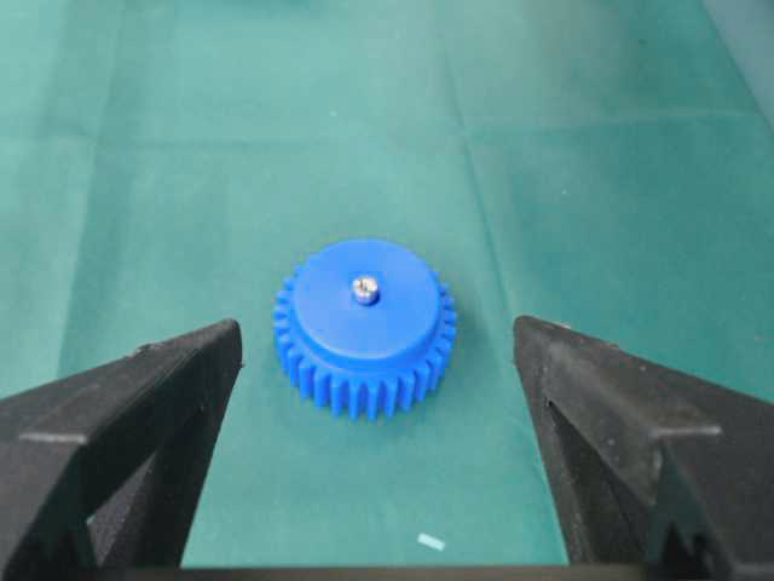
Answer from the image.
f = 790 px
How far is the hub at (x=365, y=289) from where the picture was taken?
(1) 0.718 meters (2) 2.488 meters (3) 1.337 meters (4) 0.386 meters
(4)
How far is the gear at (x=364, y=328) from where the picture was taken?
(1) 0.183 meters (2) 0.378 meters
(2)
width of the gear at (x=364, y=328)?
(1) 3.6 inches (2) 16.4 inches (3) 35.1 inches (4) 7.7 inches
(1)
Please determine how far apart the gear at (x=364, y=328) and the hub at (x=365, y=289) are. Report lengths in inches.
0.8 inches.
